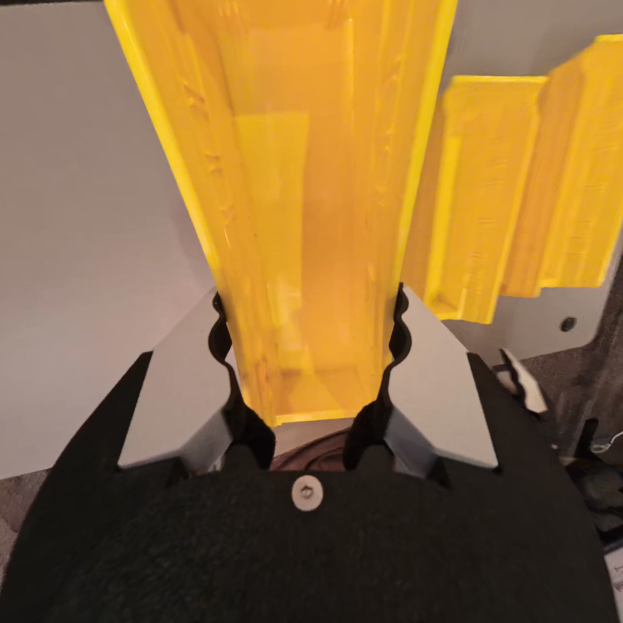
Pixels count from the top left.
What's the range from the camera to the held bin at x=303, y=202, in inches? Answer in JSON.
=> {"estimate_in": 8.4}
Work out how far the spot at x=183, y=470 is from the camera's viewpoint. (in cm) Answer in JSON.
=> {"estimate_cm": 6.0}
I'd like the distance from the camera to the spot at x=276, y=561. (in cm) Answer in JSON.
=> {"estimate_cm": 4.2}
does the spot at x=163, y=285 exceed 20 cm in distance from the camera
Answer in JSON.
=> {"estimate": true}
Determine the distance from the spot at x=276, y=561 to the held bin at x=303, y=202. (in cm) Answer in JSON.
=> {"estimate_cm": 21.4}
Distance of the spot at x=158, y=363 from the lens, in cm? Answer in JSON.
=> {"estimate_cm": 8.3}
